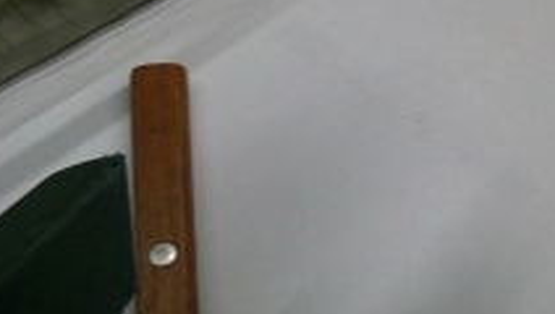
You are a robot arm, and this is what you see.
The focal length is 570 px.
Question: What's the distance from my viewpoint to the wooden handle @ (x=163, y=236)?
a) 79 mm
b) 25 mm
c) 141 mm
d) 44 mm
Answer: c

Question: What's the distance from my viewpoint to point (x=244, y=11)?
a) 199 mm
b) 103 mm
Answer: a

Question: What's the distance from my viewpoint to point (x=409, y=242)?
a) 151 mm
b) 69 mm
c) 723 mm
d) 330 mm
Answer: a

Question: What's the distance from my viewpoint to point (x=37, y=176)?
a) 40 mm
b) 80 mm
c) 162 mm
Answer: c

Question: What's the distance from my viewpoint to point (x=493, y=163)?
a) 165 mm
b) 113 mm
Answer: a

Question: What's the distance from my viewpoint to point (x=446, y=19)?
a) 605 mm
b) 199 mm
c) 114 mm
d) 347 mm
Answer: b

